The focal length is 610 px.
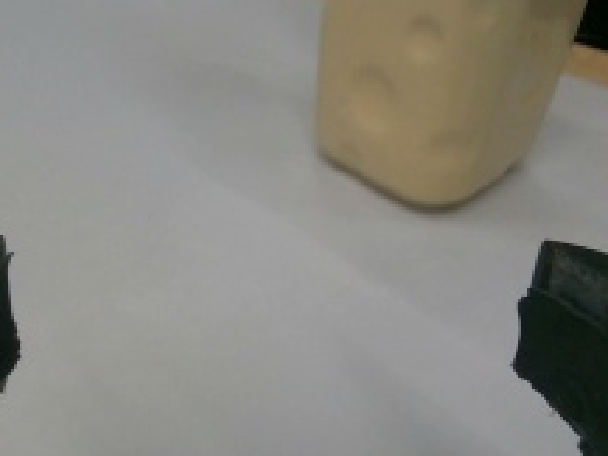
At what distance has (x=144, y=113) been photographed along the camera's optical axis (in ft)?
1.104

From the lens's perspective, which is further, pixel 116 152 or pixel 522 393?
pixel 116 152

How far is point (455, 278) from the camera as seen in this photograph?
24.9cm

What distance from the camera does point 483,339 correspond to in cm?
22.6

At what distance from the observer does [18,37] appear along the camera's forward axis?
408mm

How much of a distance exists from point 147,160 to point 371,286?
0.431ft

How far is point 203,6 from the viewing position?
0.465 m

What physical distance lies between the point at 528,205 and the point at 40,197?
0.221 metres

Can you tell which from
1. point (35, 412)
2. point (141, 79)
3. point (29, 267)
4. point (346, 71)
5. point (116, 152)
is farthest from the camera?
point (141, 79)

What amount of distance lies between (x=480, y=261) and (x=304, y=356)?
8.9cm

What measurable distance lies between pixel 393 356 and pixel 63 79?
0.268 m

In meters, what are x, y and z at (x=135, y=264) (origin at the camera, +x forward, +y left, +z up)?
(0.242, 0.069, -0.015)

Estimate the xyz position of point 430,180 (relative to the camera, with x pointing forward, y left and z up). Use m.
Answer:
(0.265, -0.051, 0.020)

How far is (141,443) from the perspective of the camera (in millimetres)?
181

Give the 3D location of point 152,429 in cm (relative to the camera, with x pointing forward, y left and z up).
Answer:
(18.5, 4.7, -6.3)

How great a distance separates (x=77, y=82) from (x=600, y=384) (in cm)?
34.8

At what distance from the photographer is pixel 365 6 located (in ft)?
0.800

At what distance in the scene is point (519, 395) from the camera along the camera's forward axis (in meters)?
0.209

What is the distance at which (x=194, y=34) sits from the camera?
42.1 centimetres

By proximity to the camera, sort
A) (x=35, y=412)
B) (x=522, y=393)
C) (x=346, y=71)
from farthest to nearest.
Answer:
(x=346, y=71) → (x=522, y=393) → (x=35, y=412)

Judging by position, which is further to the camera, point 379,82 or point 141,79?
point 141,79

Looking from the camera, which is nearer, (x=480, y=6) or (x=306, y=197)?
(x=480, y=6)

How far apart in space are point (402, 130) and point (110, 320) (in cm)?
13.9
